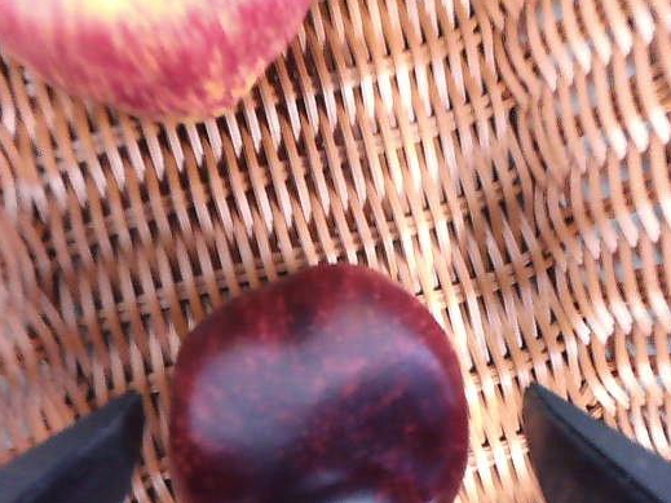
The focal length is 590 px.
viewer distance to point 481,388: 16.2 cm
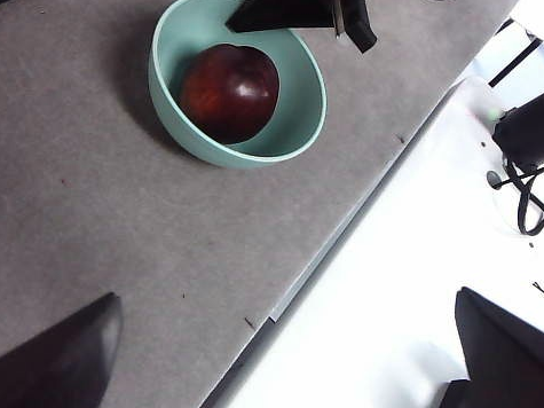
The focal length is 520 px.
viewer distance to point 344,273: 38.1 cm
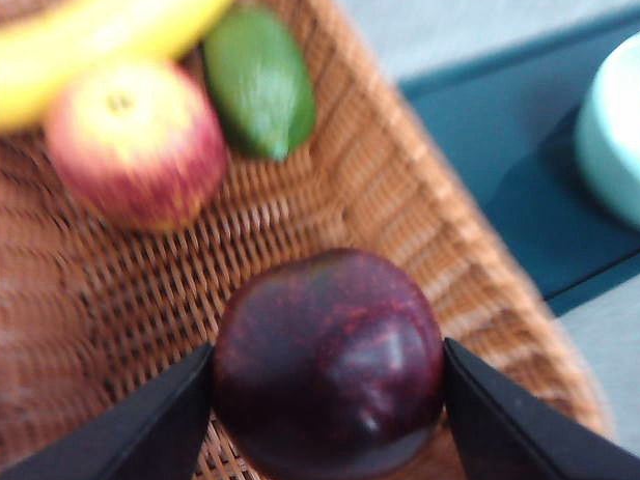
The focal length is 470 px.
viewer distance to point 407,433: 9.5 cm
